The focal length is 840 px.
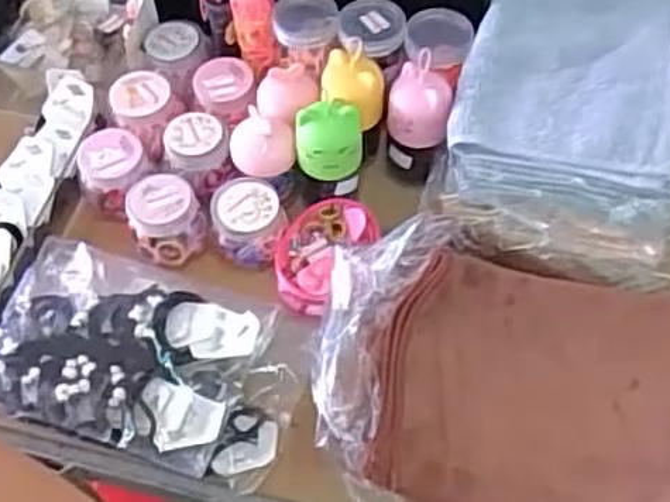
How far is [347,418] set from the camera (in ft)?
1.84

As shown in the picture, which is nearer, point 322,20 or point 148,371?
point 148,371

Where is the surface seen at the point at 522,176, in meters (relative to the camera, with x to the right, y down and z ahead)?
(0.143, -0.056, 0.636)

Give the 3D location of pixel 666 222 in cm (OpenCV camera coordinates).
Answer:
(25.2, -2.2, 63.6)

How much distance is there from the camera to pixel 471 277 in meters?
0.63

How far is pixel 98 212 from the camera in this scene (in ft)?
2.39

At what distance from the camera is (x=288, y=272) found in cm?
65.7

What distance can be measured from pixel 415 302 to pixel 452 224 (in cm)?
7.0

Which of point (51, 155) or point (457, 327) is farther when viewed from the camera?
point (51, 155)

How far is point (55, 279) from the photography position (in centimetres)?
64.4

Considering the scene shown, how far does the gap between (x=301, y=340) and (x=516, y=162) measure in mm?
213

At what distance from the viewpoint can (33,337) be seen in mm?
601

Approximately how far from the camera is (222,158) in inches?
27.52

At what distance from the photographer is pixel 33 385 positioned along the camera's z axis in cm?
58.4

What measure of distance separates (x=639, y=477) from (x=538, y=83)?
30.3 centimetres

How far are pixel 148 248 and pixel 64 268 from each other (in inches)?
2.61

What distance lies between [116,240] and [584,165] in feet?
1.29

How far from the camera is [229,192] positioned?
66.4cm

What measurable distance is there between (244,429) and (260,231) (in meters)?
0.15

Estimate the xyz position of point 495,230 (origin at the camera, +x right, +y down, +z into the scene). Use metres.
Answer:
(0.120, -0.015, 0.627)

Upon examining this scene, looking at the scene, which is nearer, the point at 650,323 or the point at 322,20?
the point at 650,323
